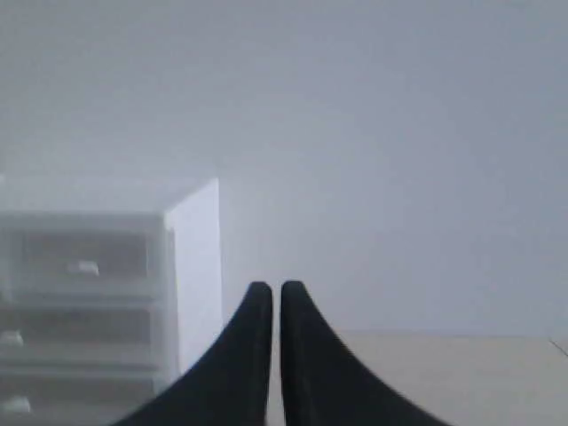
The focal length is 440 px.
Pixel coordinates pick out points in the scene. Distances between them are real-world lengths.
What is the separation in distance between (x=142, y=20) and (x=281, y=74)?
215 millimetres

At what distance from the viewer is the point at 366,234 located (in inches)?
26.56

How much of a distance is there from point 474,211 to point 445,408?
0.286 metres

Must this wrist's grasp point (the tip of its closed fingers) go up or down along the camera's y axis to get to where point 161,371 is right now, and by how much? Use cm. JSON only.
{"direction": "down", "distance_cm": 15.9}

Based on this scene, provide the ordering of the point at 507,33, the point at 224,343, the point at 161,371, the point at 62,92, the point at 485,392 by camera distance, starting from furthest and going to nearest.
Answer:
the point at 62,92, the point at 507,33, the point at 485,392, the point at 161,371, the point at 224,343

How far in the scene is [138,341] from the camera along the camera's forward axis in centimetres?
47.6

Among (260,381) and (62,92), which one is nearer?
(260,381)

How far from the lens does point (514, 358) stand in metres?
0.596

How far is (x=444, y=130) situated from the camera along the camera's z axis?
25.06 inches

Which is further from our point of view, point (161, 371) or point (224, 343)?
point (161, 371)

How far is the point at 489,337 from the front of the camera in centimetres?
65.5

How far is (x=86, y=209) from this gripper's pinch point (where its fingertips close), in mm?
375

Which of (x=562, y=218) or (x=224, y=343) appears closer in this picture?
(x=224, y=343)

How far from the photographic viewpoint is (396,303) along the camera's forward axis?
0.691 meters

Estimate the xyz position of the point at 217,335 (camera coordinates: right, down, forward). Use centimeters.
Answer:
(-9.8, 21.3, 66.7)

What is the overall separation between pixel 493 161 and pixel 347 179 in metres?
0.210

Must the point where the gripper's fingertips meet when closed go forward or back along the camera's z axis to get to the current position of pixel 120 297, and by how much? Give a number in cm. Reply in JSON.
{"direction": "forward", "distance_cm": 34.8}

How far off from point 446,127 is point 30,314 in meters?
0.578

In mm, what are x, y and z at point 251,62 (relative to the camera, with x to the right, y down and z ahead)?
(-45, -192, 637)

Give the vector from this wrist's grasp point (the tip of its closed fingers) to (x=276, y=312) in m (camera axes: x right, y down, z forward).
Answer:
(-0.001, -0.004, -0.017)

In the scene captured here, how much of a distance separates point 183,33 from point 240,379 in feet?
2.093

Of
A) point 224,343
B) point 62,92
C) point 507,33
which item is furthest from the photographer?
point 62,92

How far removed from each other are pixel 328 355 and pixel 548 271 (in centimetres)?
70.7

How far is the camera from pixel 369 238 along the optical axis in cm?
67.5

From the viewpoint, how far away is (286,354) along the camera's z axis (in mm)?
96

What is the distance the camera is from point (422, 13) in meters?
0.607

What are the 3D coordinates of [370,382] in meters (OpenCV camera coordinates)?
(0.014, 0.031, 0.072)
